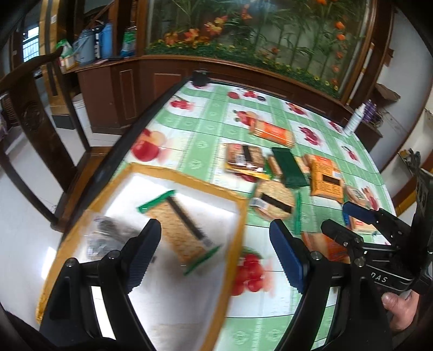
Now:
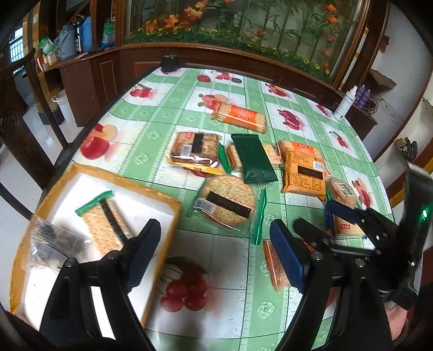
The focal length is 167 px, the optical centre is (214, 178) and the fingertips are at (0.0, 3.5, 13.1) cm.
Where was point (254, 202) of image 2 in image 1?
[294, 202]
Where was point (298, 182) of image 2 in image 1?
[323, 187]
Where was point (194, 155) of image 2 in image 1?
[247, 163]
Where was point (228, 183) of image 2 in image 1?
[273, 187]
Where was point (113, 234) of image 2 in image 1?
[184, 227]
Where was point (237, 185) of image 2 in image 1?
[280, 188]
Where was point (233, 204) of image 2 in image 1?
[279, 203]
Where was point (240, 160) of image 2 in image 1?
[281, 169]
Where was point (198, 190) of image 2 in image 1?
[250, 192]
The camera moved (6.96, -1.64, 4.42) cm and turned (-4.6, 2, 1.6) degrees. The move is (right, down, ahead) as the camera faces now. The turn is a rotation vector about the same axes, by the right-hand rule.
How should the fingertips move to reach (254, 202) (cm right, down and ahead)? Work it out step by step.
Match in image 1: (294, 202)
Lens distortion: too large to triangulate
Estimated depth: about 21.3 cm
Right of the camera: about 5.2 cm
Down from the camera: about 3.2 cm
Offset = (right, down, depth) - fingertips = (5.2, 3.2, 21.3) - (0.0, 3.5, 13.1) = (5.2, -0.3, 8.2) cm
Between the fingers? no
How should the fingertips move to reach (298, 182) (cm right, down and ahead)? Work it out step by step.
Match in image 1: (323, 187)
Lens distortion: too large to triangulate
Estimated depth: about 23.9 cm
Right of the camera: about 13.2 cm
Down from the camera: about 0.7 cm
Offset = (right, down, depth) - fingertips = (13.2, 0.7, 23.9) - (0.0, 3.5, 13.1) = (13.2, -2.8, 10.8) cm
Between the fingers? no
